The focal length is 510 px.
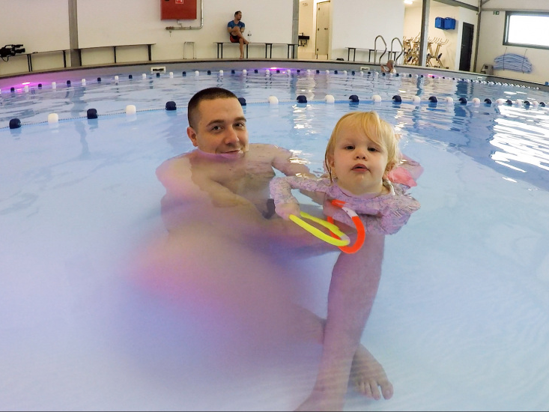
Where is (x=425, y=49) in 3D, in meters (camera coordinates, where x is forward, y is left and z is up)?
(20.96, -6.23, 6.49)

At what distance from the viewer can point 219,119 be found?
276 cm

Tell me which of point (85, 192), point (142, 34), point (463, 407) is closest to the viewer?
point (463, 407)

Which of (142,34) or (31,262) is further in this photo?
(142,34)

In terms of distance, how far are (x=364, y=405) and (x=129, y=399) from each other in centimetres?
70

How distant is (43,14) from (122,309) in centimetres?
1367

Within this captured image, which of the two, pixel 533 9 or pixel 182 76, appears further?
pixel 533 9

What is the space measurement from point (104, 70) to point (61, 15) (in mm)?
2062

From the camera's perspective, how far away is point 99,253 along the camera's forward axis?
2559 mm

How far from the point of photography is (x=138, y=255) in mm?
2439

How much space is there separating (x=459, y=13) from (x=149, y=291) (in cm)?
2421

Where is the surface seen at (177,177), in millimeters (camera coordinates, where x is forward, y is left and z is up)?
(2827, 545, 157)

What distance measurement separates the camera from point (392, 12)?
66.7 feet

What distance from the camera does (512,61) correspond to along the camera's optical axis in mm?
21427

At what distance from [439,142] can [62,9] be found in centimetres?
1220

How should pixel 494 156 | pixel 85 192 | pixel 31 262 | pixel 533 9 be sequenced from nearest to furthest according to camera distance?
pixel 31 262
pixel 85 192
pixel 494 156
pixel 533 9

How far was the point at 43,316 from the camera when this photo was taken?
6.61ft

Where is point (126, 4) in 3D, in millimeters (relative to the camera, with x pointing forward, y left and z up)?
(15103, 4436, 6016)

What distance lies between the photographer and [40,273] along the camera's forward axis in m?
2.38

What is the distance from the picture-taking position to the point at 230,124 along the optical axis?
2.80 meters

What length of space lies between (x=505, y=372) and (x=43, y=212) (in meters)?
2.73

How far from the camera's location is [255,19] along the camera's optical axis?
1742 cm

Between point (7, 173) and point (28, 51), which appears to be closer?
point (7, 173)
